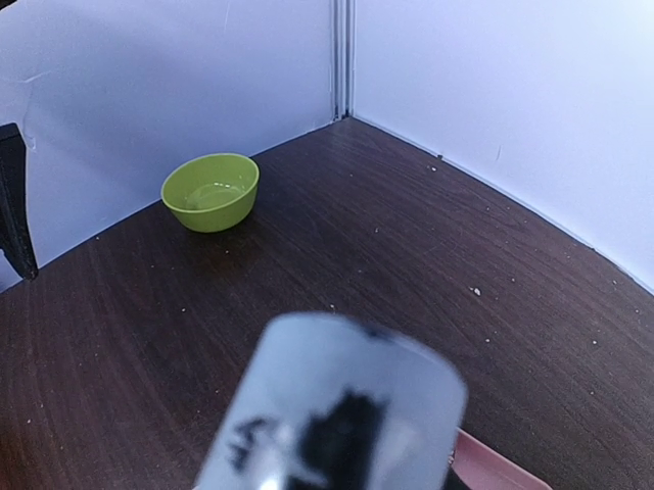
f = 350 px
Q: depth from camera for the surface at (552, 71)
A: 0.321 m
Q: what is distance of the surface at (458, 82) to the camera
A: 0.433 m
Q: how about the surface at (504, 17), is it farther than 0.2 m from the camera
A: yes
Q: For the surface at (360, 149) and the surface at (520, 365), whose distance to the camera is larger?
A: the surface at (360, 149)
Q: What distance separates the surface at (524, 174) from the camera?
A: 0.422 m
Q: what depth is the surface at (248, 84) at
A: 0.481 m
Q: Distance between the surface at (524, 174) and the surface at (520, 365) please
A: 0.278 m
